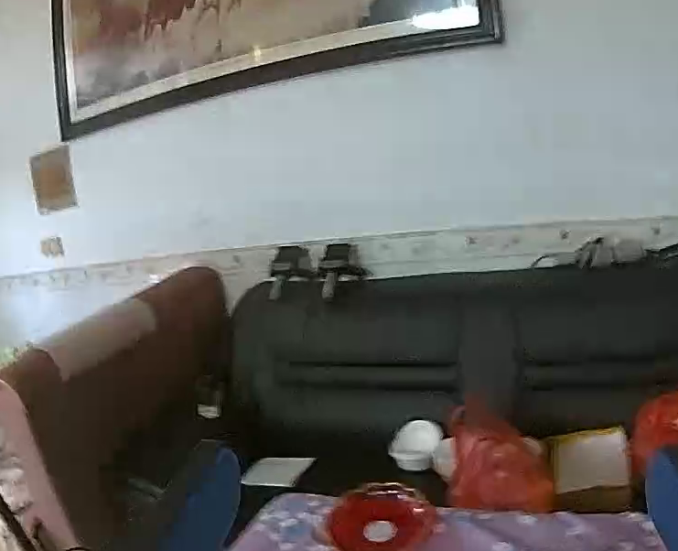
Where along the depth axis is pixel 399,145, counting from the camera, in feet?
5.9

What's the camera depth reading for pixel 185,488, in feet?
0.3

What's the straight distance from pixel 5,354 over to pixel 383,409, in feet?
6.7

Which of pixel 5,354 and pixel 383,409 is at the greater distance from the camera?
pixel 5,354

How far is pixel 399,145 away from pixel 444,433, in feet?
3.0

Please tell me the depth of pixel 444,433 as seen from the camera. (Unit: feet)
5.1

Which object lies further away from the lens, pixel 618,352 or pixel 250,99?
pixel 250,99

